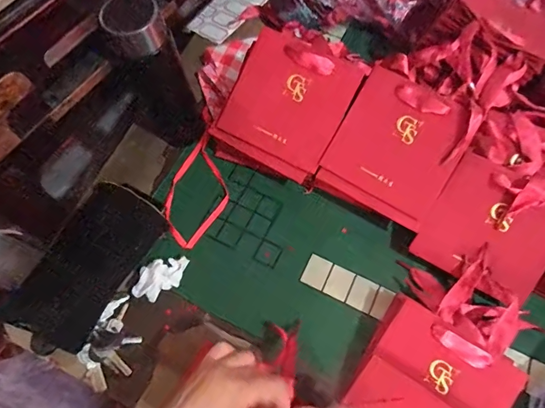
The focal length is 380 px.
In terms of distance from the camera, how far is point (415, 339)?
0.404 meters

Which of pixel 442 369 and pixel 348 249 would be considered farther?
pixel 348 249

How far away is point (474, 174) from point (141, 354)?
44.7 cm

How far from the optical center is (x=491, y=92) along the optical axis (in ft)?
1.499

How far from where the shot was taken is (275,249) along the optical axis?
49.3 cm

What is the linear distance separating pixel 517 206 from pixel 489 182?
0.039 metres

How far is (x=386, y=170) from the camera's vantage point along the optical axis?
0.463 metres

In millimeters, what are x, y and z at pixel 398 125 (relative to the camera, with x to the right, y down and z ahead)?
(151, -94, 451)

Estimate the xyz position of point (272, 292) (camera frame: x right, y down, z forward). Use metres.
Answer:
(-0.001, 0.111, 0.476)

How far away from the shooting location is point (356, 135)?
46.4cm

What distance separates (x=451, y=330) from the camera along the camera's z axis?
399 mm

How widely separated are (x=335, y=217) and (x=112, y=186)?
0.304 m

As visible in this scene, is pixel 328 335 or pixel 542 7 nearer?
pixel 328 335

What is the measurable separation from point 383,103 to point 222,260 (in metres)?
0.279

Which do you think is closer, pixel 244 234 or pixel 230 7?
pixel 244 234

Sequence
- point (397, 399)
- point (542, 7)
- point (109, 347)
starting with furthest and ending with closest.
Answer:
point (542, 7), point (109, 347), point (397, 399)

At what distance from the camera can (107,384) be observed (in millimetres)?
431

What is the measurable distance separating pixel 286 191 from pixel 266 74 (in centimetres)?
15.4

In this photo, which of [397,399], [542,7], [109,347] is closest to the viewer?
[397,399]

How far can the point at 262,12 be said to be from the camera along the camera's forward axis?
25.12 inches

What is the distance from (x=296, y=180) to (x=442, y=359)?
0.856 ft

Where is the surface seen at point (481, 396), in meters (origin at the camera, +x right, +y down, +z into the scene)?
(0.215, 0.199, 0.390)

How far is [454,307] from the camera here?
1.372 ft
